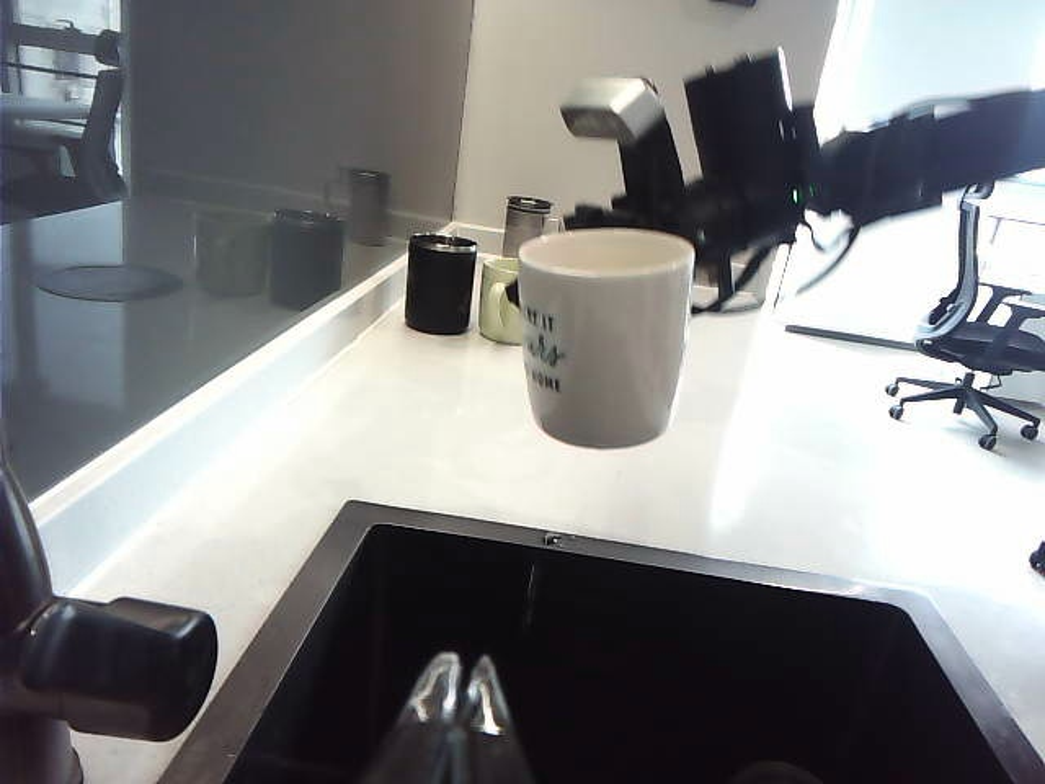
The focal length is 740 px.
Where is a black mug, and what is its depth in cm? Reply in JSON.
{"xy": [441, 268], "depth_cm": 88.4}
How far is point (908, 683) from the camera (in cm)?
43.7
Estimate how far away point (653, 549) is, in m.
0.49
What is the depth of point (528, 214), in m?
1.29
